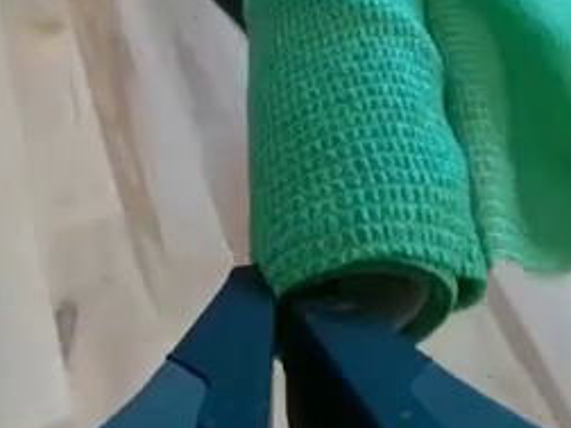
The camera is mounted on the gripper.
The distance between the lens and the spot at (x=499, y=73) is 122 mm.
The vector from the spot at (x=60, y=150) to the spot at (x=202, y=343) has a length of 328 mm.
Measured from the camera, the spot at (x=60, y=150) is 383 mm away.
